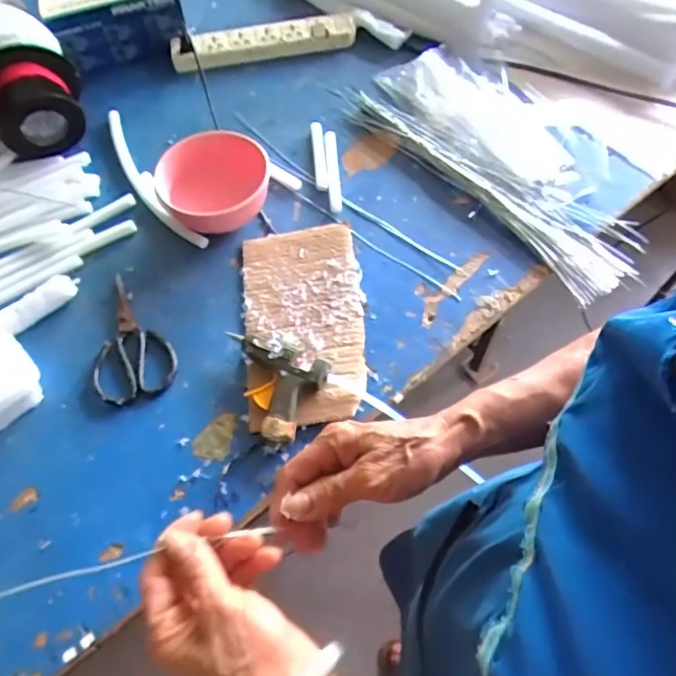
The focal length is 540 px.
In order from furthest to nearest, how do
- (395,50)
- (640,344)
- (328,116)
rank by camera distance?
(395,50) → (328,116) → (640,344)

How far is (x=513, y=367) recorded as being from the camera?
1.44 m

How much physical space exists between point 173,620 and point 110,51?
0.92 metres

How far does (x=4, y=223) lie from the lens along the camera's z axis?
2.440ft

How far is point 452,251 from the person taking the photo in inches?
28.46

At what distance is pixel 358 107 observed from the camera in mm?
852

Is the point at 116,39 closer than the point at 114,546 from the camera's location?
No

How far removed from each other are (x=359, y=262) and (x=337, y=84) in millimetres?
349

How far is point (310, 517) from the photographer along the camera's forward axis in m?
0.33

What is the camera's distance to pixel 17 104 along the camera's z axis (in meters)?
0.74

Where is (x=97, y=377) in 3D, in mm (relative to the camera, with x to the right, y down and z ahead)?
(-286, 47, 641)

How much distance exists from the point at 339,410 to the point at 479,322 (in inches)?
8.40

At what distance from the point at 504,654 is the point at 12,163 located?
2.874 feet

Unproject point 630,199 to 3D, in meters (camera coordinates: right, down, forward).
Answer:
(0.404, -0.192, 0.747)

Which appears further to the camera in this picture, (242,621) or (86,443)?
(86,443)

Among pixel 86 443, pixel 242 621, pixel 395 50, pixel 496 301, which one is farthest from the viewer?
pixel 395 50

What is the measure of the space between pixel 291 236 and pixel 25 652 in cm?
54.0

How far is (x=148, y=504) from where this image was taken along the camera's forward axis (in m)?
0.57

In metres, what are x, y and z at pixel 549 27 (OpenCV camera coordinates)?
(0.330, -0.485, 0.842)

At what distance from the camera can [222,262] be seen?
2.386 ft

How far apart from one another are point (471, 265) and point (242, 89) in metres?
0.48

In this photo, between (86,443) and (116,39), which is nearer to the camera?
(86,443)

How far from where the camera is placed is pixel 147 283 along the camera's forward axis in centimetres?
71.2
